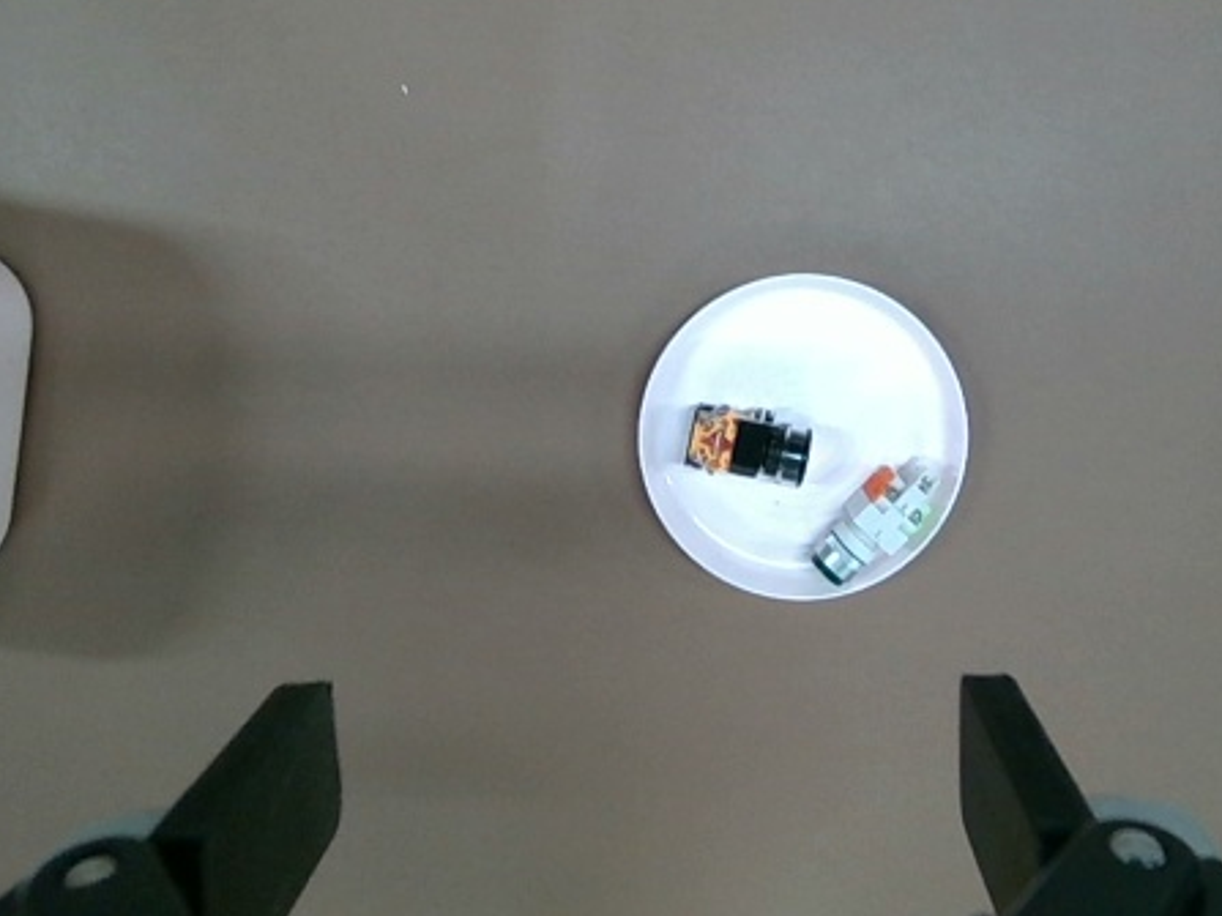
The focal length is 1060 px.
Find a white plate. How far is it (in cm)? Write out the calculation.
Location: (824, 351)
Edge pixels: (687, 553), (917, 323)
Size in the image = √((917 - 687)² + (553 - 323)²) = 325 px
True size ≈ 18.4 cm
Depth = focal length · true size / size in the image = 1060 · 18.4 / 325 = 60.0 cm
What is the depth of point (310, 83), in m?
0.596
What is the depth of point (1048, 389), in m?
0.608
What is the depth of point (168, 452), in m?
0.610
